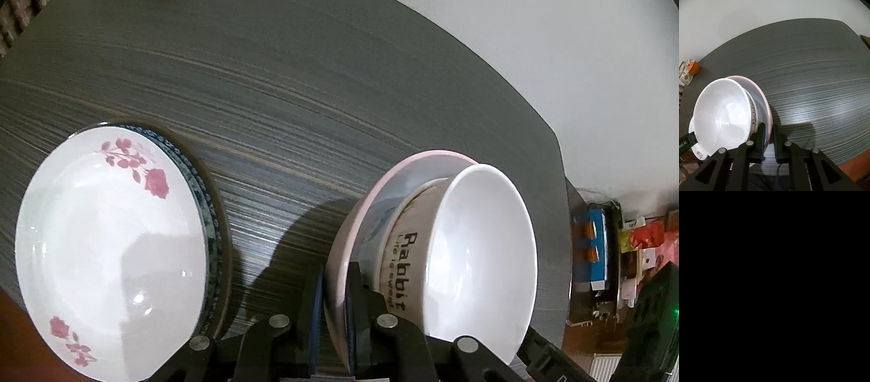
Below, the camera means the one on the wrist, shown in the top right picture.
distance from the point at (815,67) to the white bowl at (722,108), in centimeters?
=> 19.8
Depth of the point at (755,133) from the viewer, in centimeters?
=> 8.9
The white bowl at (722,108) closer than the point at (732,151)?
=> nope
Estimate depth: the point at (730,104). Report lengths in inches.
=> 5.1
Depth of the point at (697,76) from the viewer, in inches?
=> 13.8
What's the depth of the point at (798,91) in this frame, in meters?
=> 0.173
